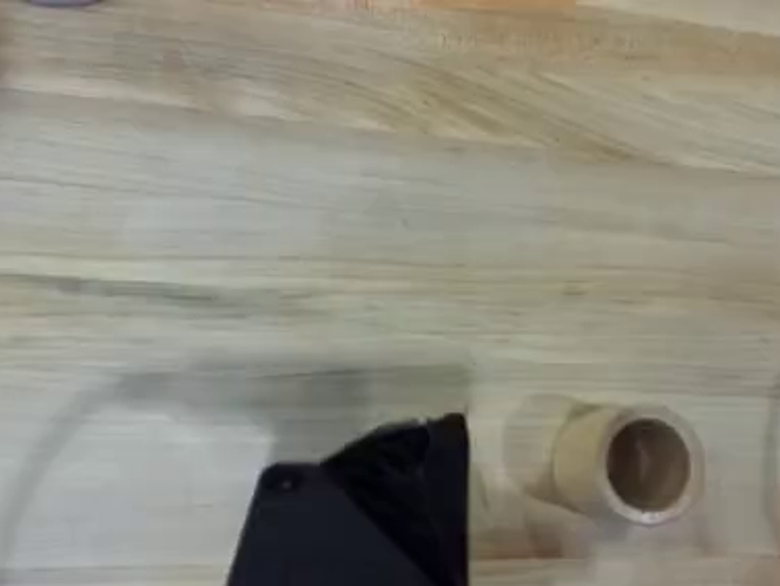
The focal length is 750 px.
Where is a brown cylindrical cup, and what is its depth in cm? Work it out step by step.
Location: (628, 463)
Edge pixels: (551, 466), (702, 466)
Apparent size = 702 - 551 = 151 px
Actual size ≈ 7.8 cm
Distance = focal length × actual size / apparent size = 750 × 7.8 / 151 = 38.7 cm
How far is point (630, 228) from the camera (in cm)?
43.8
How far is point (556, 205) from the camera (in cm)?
42.9
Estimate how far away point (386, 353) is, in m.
0.397
